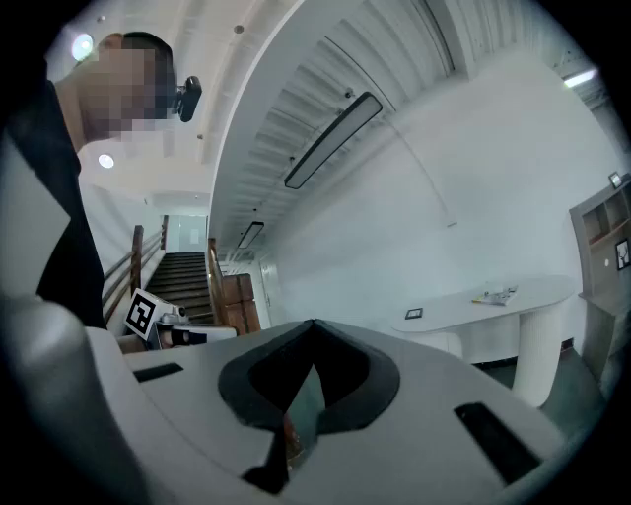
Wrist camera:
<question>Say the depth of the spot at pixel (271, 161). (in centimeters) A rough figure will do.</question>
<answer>160 cm.</answer>
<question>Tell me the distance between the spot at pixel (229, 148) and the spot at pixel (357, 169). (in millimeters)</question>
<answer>1375 mm.</answer>
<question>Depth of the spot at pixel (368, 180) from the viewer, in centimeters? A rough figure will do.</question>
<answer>152 cm.</answer>
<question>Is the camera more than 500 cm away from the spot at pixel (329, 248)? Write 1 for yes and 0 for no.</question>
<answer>0</answer>
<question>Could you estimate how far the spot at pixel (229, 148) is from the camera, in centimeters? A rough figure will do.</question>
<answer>104 cm.</answer>
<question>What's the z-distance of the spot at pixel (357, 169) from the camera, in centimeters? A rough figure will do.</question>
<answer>162 cm.</answer>
